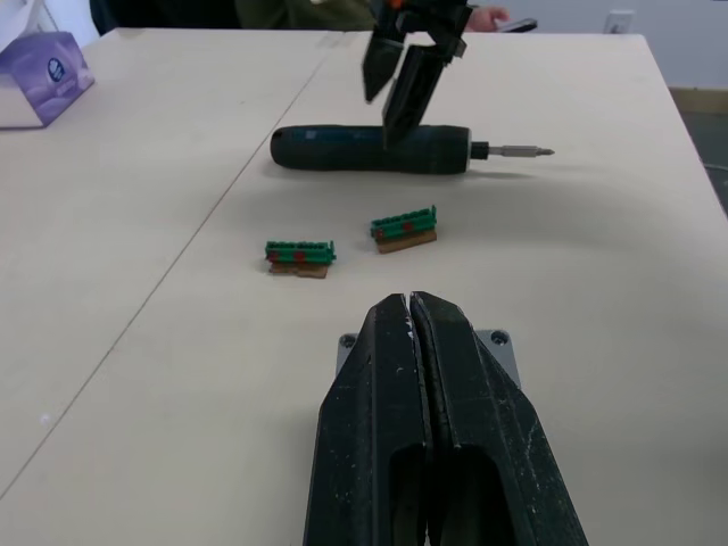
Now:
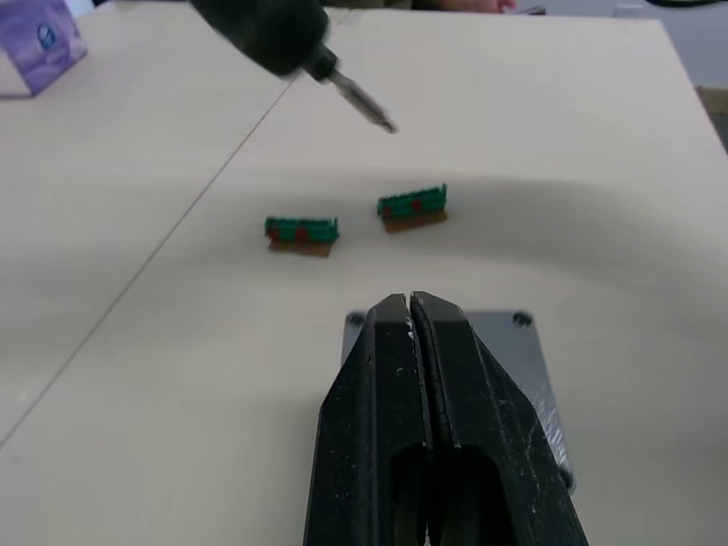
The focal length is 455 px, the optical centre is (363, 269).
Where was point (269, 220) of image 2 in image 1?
[269, 243]
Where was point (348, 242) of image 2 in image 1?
[344, 264]
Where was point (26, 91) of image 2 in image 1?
[38, 123]
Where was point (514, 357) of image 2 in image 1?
hidden
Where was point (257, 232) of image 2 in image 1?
[258, 256]
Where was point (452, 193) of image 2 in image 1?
[440, 215]
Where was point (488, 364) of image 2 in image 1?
on the gripper
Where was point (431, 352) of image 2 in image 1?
on the gripper
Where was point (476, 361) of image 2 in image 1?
on the gripper
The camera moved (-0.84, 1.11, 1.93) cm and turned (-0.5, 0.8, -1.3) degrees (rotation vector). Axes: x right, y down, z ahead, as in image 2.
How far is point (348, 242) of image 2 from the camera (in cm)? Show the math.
In image 1: (344, 264)
Lens distortion: small
Without the rotation = (344, 264) rotated by (0.5, -0.8, 1.3) degrees = (338, 260)
Parallax in y = 260 − 242 = 18 px
Pixels from centre = 260 − 269 = -9 px
Depth = (focal length × move down − pixels from centre × move ahead) / parallax = (455 × 1.11 − (-9) × 1.93) / 18 = (505.05 − (-17.37)) / 18 = 522.42 / 18 = 29.0 cm
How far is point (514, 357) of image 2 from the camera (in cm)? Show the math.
In image 1: hidden, so can't triangulate
Depth by eye ≈ 16.8 cm
